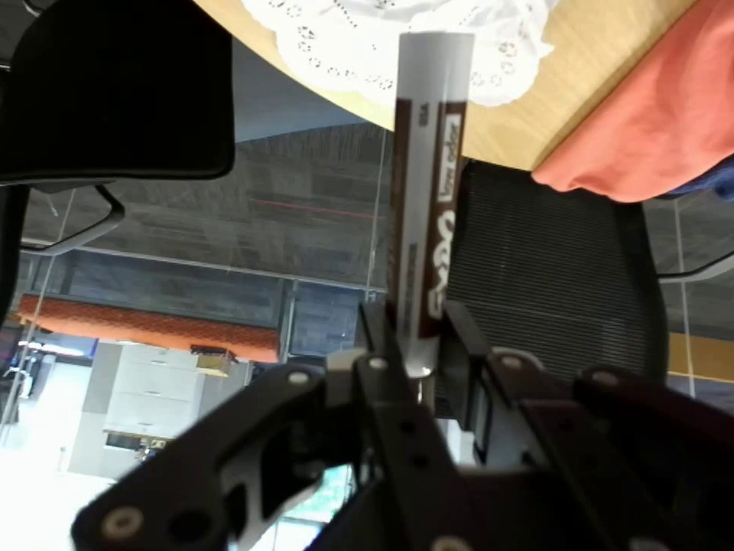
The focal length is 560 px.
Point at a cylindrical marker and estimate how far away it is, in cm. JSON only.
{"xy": [434, 52], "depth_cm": 13.2}
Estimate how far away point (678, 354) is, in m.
3.71
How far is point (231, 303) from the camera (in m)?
4.21
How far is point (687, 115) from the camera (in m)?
0.45
